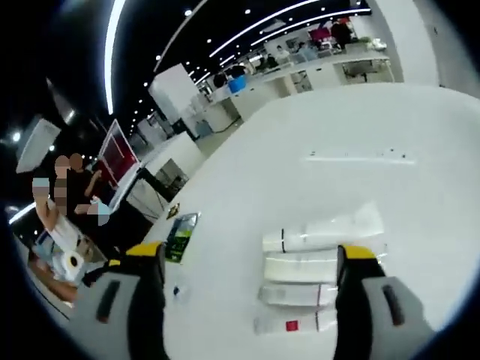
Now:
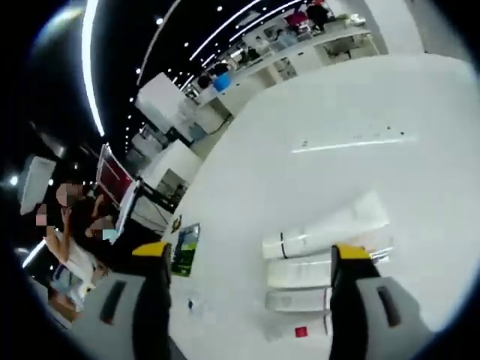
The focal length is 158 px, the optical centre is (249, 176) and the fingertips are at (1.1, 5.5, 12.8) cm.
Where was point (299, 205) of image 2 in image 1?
[299, 205]
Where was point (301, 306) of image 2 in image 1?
[294, 300]
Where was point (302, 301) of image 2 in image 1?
[296, 296]
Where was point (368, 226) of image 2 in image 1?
[364, 233]
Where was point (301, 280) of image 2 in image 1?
[300, 274]
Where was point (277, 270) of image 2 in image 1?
[275, 263]
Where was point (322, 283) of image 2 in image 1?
[318, 278]
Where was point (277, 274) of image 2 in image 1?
[275, 267]
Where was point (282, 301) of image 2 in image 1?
[276, 293]
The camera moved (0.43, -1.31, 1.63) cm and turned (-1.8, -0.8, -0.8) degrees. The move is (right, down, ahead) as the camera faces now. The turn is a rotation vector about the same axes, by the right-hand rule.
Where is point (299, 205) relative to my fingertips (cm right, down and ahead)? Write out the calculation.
Match in image 1: (299, 205)
Lens distortion: small
Without the rotation = (299, 205) rotated by (1.8, 0.8, 0.8) degrees = (301, 201)
Disparity in y = 201 - 205 = -4 px, too small to triangulate
Depth ~ 29.3 cm
Right of the camera ~ 9.8 cm
Down from the camera ~ 5.7 cm
Offset = (right, down, depth) - fingertips = (9.8, 5.7, 29.3) - (1.1, 5.5, 12.8) = (8.7, 0.2, 16.5) cm
Between the fingers? no
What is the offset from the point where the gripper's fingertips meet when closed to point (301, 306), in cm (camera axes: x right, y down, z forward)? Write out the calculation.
Match in image 1: (294, 300)
Lens distortion: too large to triangulate
Depth ~ 13.4 cm
Right of the camera ~ 6.3 cm
Down from the camera ~ 15.8 cm
Offset = (right, down, depth) - fingertips = (6.3, 15.8, 13.4) - (1.1, 5.5, 12.8) = (5.2, 10.3, 0.6) cm
Between the fingers? no
